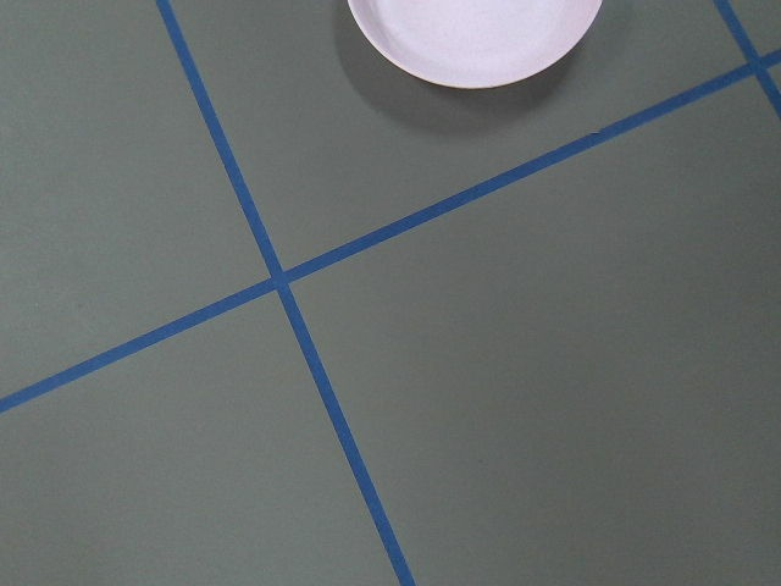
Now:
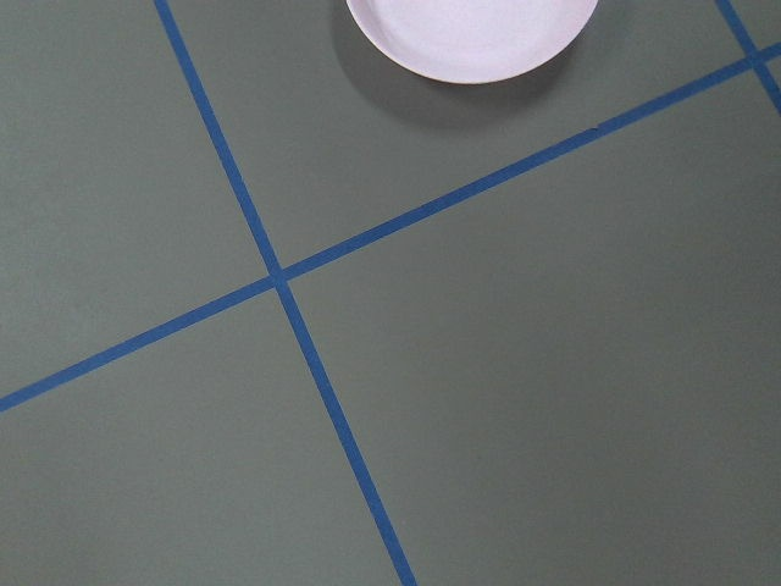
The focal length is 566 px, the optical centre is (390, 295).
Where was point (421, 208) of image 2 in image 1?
[423, 211]
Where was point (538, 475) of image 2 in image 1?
[538, 478]
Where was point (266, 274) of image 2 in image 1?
[268, 276]
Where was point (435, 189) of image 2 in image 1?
[436, 193]
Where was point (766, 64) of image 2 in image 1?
[768, 70]
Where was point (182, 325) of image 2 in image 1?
[183, 326]
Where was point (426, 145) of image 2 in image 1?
[428, 149]
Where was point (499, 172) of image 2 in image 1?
[501, 176]
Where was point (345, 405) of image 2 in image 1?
[346, 408]
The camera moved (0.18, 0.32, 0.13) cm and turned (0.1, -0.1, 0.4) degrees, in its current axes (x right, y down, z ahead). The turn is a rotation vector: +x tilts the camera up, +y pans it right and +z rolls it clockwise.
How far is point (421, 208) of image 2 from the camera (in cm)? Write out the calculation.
Match in image 1: (423, 211)
Lens distortion: small
Corrected for the turn = (423, 211) rotated by (-0.1, 0.1, -0.4) degrees = (423, 212)
Shift in y = 212 − 208 = 4 px, too small to triangulate
Estimated depth ≈ 43.9 cm
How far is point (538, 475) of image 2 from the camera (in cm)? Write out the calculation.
Match in image 1: (538, 478)
Lens distortion: small
Corrected for the turn = (538, 478) rotated by (-0.1, 0.1, -0.4) degrees = (540, 478)
Shift in y = 478 − 475 = 3 px, too small to triangulate
Estimated depth ≈ 41.6 cm
